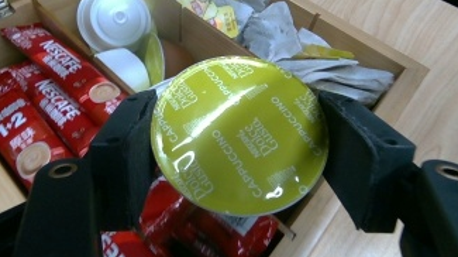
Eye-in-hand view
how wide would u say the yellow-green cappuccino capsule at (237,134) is 4.7 cm
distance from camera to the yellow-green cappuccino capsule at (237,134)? 7.8 cm
